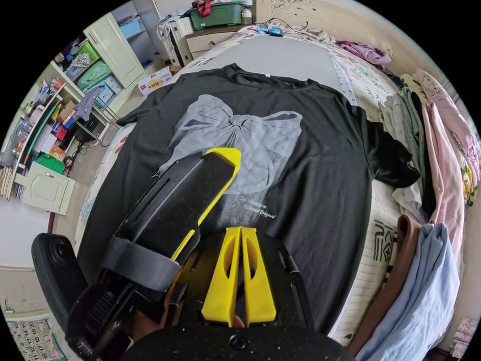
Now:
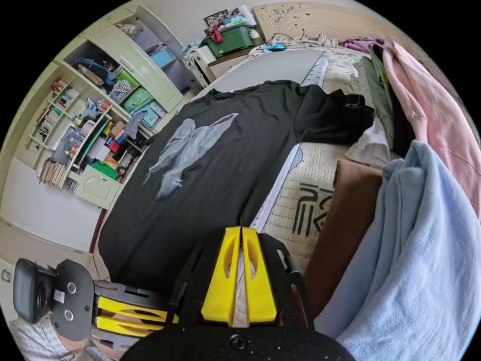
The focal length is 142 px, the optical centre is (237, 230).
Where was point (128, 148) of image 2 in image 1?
[76, 133]
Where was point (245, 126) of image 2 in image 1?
[321, 138]
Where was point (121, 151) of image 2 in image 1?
[69, 138]
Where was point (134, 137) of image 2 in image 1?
[87, 118]
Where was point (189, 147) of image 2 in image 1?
[245, 143]
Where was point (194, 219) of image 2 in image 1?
[311, 261]
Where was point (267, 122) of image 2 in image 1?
[343, 145]
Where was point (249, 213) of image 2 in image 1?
[358, 251]
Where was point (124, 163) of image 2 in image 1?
[71, 152]
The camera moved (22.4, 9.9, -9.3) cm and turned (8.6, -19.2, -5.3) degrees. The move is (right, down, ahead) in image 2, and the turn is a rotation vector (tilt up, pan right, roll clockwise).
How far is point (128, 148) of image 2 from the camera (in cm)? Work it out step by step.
Match in image 1: (76, 133)
Lens distortion: too large to triangulate
Depth by eye ≈ 170.0 cm
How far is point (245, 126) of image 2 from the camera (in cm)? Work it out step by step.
Match in image 1: (321, 138)
Lens distortion: too large to triangulate
Depth by eye ≈ 26.0 cm
